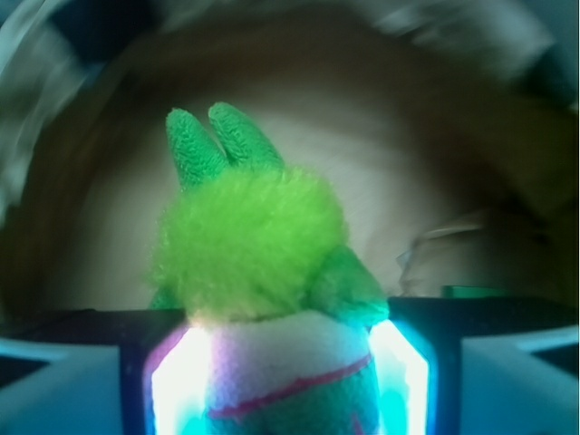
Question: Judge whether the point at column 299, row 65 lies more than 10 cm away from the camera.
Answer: Yes.

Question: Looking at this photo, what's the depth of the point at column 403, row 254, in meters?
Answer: 0.183 m.

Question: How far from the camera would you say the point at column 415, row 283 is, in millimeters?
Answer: 179 mm.

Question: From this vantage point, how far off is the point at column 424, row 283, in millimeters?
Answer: 179 mm.

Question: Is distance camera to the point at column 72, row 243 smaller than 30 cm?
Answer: Yes.

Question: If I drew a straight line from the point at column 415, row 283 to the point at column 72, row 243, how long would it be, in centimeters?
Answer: 21.7 cm.

